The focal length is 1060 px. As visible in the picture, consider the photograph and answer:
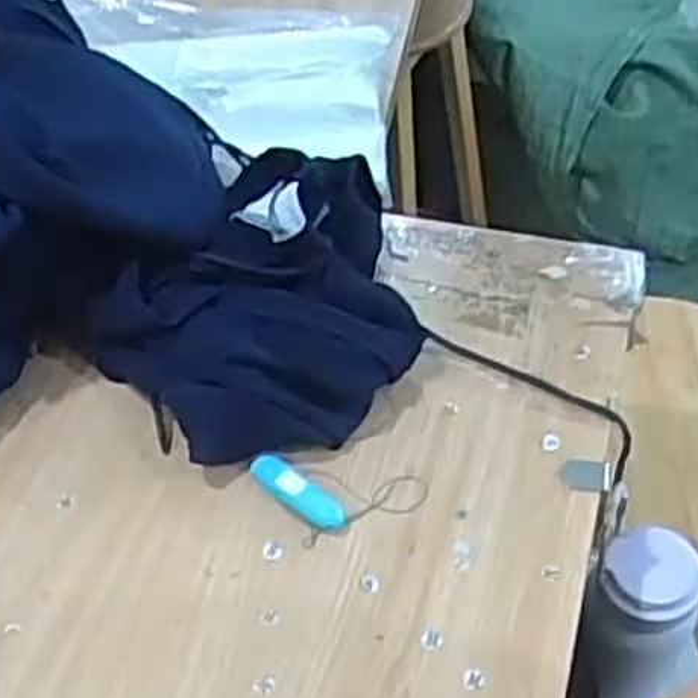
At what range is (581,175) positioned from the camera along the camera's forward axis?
5.025ft

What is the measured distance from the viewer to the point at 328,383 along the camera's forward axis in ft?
2.033

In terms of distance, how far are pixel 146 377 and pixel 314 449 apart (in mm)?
117

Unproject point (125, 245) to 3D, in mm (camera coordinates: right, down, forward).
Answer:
(-137, -63, 660)

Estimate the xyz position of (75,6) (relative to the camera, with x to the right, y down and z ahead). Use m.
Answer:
(-0.225, -0.280, 0.902)

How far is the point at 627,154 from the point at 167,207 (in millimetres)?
1019

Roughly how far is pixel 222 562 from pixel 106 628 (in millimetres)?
72

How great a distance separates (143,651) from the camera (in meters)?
0.563

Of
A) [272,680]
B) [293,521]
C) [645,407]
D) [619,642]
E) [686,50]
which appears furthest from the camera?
[686,50]

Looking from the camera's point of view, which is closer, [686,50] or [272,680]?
[272,680]

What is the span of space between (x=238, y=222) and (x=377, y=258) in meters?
0.134

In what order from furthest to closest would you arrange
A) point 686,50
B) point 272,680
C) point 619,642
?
1. point 686,50
2. point 619,642
3. point 272,680

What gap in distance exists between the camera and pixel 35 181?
630 mm

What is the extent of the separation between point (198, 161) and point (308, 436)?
219 millimetres

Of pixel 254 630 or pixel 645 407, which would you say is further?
pixel 645 407

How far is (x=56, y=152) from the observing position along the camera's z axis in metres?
0.648

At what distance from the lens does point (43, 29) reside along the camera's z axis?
0.732 m

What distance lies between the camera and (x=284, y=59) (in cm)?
91.6

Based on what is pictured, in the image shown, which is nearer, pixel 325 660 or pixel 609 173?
pixel 325 660

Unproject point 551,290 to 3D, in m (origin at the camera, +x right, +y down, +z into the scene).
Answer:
(0.138, -0.039, 0.728)

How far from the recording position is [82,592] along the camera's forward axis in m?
0.587

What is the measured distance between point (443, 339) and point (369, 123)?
0.877ft

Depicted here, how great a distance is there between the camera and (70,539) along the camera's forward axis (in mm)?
609
